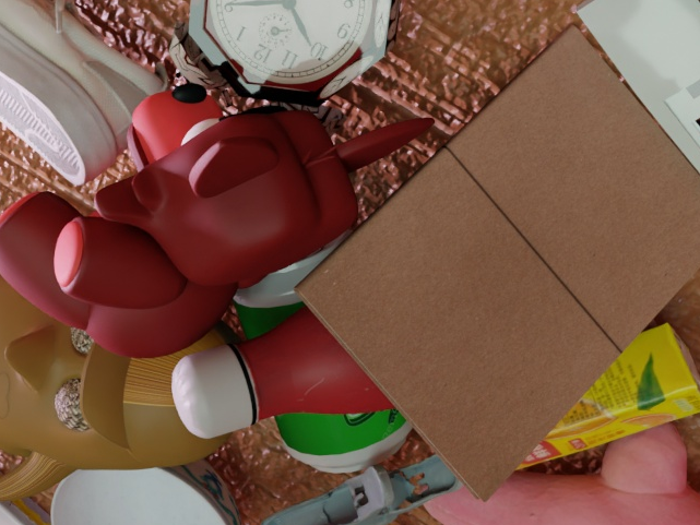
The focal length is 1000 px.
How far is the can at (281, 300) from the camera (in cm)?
61.7
